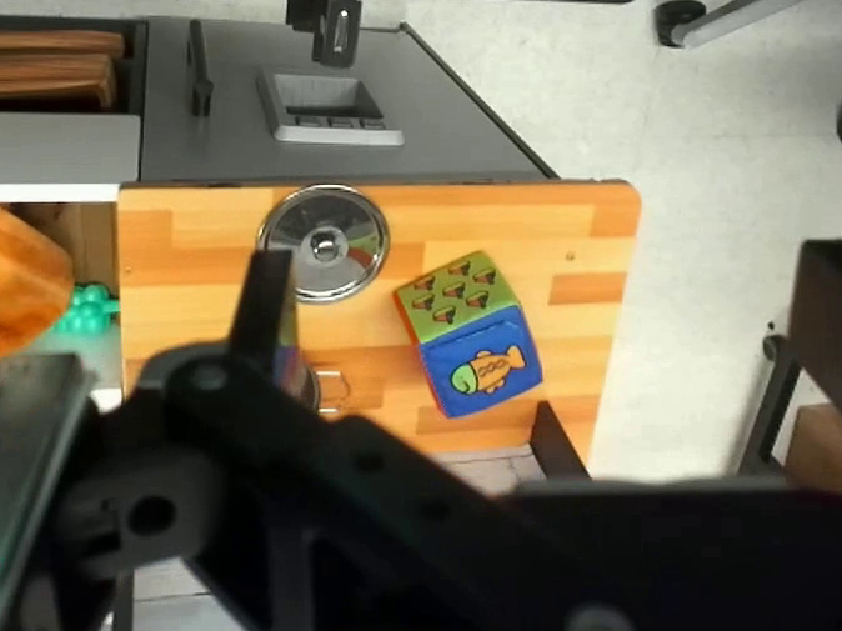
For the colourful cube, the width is 7.8 centimetres.
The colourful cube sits 62.8 centimetres from the camera.
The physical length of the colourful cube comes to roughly 11.0 centimetres.
